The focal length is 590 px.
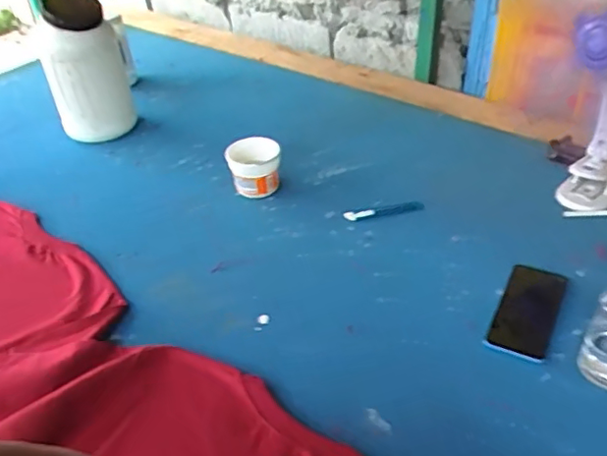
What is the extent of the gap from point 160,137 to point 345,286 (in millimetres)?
608

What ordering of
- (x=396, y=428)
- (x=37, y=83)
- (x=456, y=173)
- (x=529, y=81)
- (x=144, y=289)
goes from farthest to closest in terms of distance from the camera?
(x=37, y=83), (x=529, y=81), (x=456, y=173), (x=144, y=289), (x=396, y=428)

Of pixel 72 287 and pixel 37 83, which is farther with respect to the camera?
pixel 37 83

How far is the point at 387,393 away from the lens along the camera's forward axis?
70.6 centimetres

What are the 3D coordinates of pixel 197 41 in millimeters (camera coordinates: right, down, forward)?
(-299, -527, 1657)

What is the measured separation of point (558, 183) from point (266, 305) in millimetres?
566

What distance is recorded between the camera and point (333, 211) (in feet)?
3.273

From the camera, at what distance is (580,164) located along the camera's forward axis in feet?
3.190

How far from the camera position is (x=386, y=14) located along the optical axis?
5.059 feet

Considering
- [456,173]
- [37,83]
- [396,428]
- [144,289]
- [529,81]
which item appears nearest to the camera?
[396,428]

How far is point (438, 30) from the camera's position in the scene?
1.459m

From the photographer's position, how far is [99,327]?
0.794m

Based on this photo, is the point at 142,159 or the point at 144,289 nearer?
the point at 144,289

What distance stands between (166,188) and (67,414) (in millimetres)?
518

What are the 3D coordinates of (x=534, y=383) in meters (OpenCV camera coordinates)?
(0.278, 0.187, 0.704)

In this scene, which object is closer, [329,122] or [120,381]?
[120,381]

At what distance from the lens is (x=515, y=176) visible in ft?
3.499

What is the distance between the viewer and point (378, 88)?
1.388 m

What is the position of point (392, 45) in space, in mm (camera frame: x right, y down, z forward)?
(236, -484, 1554)

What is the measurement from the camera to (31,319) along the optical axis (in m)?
0.824

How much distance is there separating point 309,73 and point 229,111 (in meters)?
0.254

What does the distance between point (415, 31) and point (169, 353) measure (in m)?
1.112

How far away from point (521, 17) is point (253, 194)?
0.688 metres
